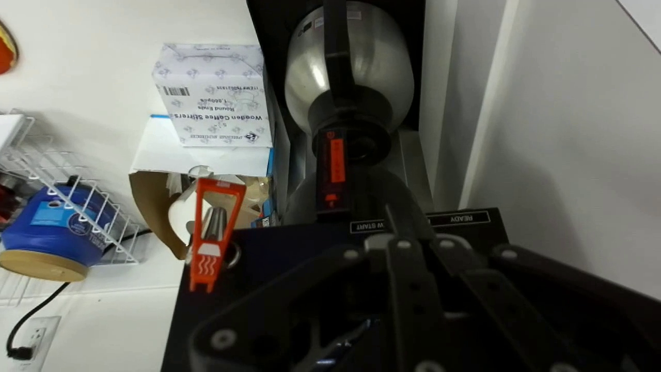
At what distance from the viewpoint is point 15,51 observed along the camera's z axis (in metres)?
0.53

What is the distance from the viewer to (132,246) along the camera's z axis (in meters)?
0.93

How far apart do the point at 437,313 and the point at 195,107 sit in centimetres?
51.9

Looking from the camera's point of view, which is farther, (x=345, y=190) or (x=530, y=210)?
(x=530, y=210)

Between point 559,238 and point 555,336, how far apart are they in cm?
27.9

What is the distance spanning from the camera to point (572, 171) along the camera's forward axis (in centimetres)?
28.3

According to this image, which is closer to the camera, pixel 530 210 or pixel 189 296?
pixel 189 296

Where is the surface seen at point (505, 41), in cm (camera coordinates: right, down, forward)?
(16.6, -14.1, 36.6)

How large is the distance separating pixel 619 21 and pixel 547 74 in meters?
0.09

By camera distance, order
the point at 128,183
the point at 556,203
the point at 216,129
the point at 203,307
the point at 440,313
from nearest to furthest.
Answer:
the point at 440,313, the point at 203,307, the point at 556,203, the point at 216,129, the point at 128,183

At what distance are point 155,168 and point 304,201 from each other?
374 mm

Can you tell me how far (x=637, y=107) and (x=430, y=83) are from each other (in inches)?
16.04

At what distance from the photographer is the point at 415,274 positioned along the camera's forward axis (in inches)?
4.11

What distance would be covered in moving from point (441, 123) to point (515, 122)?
298 millimetres

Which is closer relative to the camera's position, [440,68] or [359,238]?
[359,238]

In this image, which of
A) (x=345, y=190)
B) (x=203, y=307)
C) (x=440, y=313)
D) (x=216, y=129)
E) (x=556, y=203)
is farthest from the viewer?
(x=216, y=129)

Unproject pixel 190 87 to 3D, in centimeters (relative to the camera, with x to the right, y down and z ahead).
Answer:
(-19.1, -13.4, 50.6)

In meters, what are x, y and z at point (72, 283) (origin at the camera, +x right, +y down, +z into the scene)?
(-0.622, 0.231, 0.903)

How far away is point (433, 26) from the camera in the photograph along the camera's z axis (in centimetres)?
51.6

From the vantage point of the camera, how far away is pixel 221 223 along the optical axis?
0.713ft

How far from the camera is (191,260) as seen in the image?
8.23 inches

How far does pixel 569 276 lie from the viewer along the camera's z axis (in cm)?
11.0

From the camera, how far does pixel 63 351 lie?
32.87 inches
